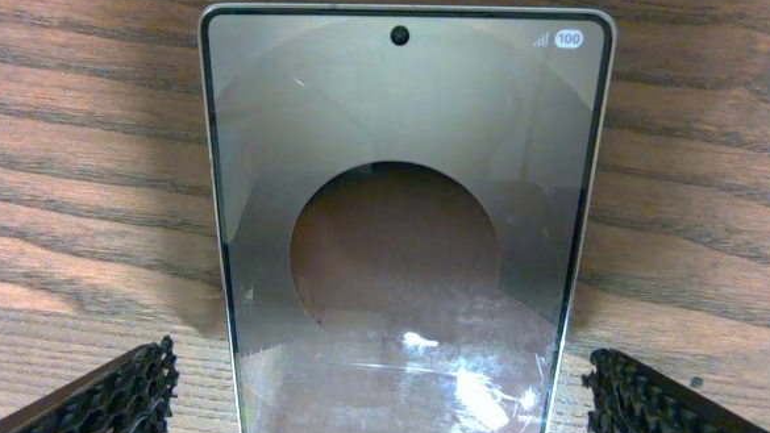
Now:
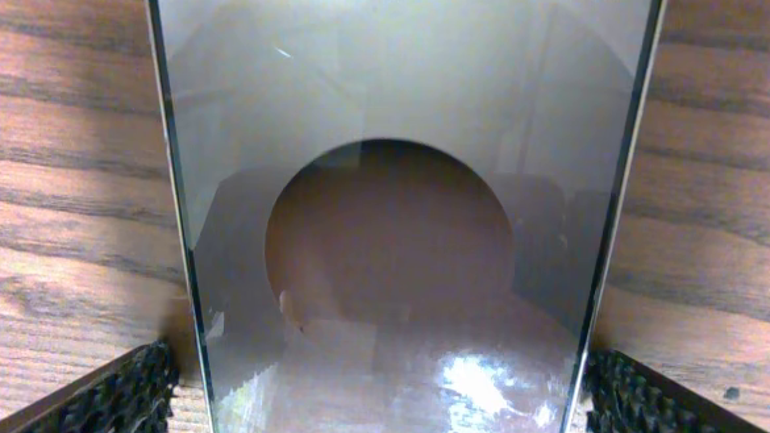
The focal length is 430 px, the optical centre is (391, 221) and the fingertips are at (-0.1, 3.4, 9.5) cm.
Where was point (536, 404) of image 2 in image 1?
[522, 389]
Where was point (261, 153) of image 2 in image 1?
[288, 173]
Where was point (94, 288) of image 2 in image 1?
[139, 289]
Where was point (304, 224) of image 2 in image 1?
[322, 233]
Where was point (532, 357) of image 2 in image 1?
[517, 346]
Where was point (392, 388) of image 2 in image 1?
[397, 374]
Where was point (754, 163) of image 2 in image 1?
[702, 180]
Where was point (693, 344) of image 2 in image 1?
[659, 337]
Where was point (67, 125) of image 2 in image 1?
[126, 150]
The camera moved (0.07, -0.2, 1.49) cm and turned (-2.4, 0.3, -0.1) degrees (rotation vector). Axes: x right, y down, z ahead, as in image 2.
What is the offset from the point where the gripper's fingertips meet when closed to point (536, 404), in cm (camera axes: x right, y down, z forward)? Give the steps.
Match in image 1: (522, 389)
Lens distortion: small
With the camera's turn undone = (522, 389) rotated by (2.4, -0.3, 0.1) degrees = (517, 369)
Parallax in y = 369 - 404 = -35 px
Pixels from centre = 369 - 221 = 148 px
Depth = (focal length · move down - pixels from centre · move ahead) / parallax = (430 · (-0.2) - 148 · 1.49) / (-35) = (-86 - 220.52) / (-35) = -306.52 / (-35) = 8.8 cm
Right of the camera = (x - centre x) · depth / focal length = (536 - 391) · 8.8 / 430 = 3.0 cm
Down from the camera = (y - centre y) · depth / focal length = (404 - 221) · 8.8 / 430 = 3.7 cm
From the fingertips = (right, down, depth) - fingertips = (3.0, 3.7, 8.8) - (-0.1, 3.4, 9.5) = (3.1, 0.3, -0.7) cm
Would the fingertips close on that exact spot? maybe
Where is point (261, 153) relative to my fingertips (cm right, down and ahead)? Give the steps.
Match in image 1: (288, 173)
Lens distortion: small
With the camera's turn undone = (288, 173) rotated by (2.4, -0.3, 0.1) degrees = (285, 154)
Parallax in x = 285 - 261 = 24 px
Pixels from centre = 285 - 391 = -106 px
Depth = (focal length · move right - pixels from centre · move ahead) / parallax = (430 · 0.07 - (-106) · 1.49) / 24 = (30.1 - (-157.94)) / 24 = 188.04 / 24 = 7.8 cm
Right of the camera = (x - centre x) · depth / focal length = (261 - 391) · 7.8 / 430 = -2.4 cm
Down from the camera = (y - centre y) · depth / focal length = (153 - 221) · 7.8 / 430 = -1.2 cm
From the fingertips = (right, down, depth) - fingertips = (-2.4, -1.2, 7.8) - (-0.1, 3.4, 9.5) = (-2.3, -4.6, -1.7) cm
Would the fingertips close on that exact spot? no
